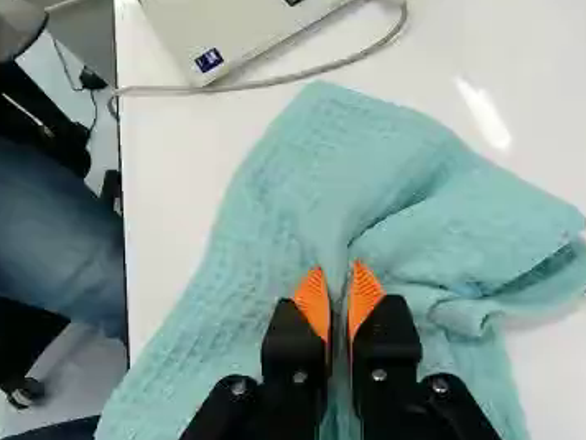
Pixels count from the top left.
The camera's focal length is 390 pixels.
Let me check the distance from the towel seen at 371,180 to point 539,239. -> 3.3 in
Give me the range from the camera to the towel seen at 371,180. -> 7.9 in
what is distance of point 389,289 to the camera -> 7.2 in
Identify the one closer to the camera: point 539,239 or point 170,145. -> point 539,239
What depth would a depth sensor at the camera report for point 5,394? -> 42.8 in
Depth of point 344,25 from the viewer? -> 11.5 in
